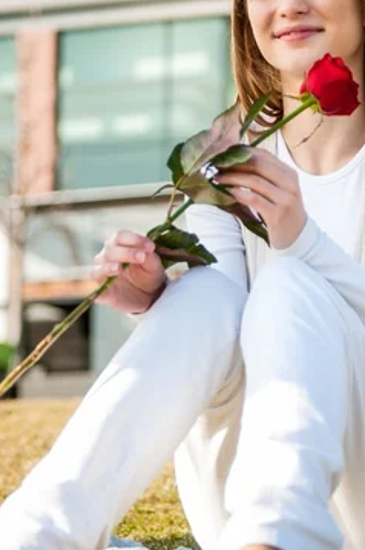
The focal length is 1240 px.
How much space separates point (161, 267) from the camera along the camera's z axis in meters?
2.26

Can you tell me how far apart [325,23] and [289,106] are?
0.92ft

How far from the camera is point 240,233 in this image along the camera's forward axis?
274cm

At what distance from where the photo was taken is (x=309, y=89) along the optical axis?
2195 mm

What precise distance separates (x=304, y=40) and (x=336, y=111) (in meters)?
0.57

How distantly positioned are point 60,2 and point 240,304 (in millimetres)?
18913

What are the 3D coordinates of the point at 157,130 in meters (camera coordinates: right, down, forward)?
(-0.40, -2.30, 19.84)

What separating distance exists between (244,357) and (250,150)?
1.12 feet

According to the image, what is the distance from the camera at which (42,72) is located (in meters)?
20.5

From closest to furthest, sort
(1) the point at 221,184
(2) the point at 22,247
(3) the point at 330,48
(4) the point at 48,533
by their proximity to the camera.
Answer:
(4) the point at 48,533 → (1) the point at 221,184 → (3) the point at 330,48 → (2) the point at 22,247

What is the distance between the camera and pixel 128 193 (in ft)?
64.3

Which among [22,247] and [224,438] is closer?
[224,438]

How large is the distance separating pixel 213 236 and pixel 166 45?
692 inches

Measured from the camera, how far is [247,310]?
81.6 inches

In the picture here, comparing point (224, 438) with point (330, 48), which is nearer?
point (224, 438)

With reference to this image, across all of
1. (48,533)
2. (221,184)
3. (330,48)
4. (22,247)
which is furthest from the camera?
(22,247)

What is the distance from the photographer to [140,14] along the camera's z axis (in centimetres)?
2001

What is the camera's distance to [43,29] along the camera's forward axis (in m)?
20.5

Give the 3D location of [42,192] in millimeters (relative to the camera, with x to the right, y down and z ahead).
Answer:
(-2268, -1339, 20112)

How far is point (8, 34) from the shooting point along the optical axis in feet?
67.9

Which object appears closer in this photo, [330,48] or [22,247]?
[330,48]

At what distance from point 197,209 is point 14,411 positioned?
6011 millimetres

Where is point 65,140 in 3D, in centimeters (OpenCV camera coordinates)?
(-192, -221, 2038)
